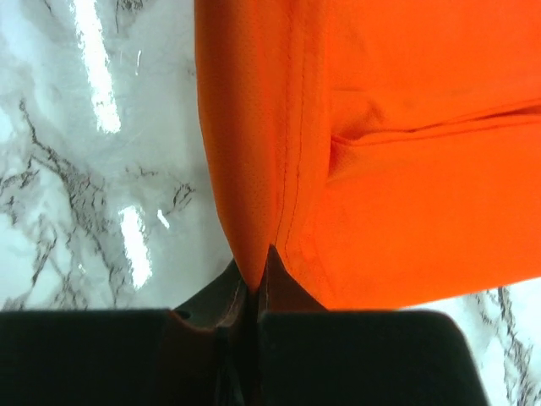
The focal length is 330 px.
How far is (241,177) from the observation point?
0.142 metres

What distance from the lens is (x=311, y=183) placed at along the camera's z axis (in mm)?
157

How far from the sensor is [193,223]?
166 mm

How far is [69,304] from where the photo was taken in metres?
0.161

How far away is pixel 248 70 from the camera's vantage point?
13.6 centimetres

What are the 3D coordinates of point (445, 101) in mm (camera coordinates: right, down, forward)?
(88, -53, 169)

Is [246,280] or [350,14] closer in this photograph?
[246,280]

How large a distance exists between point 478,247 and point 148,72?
20.0 centimetres

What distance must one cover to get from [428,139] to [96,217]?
17.0cm

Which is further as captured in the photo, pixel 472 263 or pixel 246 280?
pixel 472 263

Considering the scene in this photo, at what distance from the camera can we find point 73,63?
0.146 m

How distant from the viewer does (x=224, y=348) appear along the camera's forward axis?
64 millimetres

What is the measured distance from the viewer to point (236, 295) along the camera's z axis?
0.087 meters

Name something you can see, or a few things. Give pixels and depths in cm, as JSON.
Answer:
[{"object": "t-shirt", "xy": [406, 169], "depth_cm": 17.2}]

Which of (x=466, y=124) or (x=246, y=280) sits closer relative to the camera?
(x=246, y=280)

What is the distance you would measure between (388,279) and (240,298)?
120mm

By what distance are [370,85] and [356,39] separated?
0.023m

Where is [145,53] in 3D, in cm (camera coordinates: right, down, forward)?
(-5.8, -6.9, 15.0)
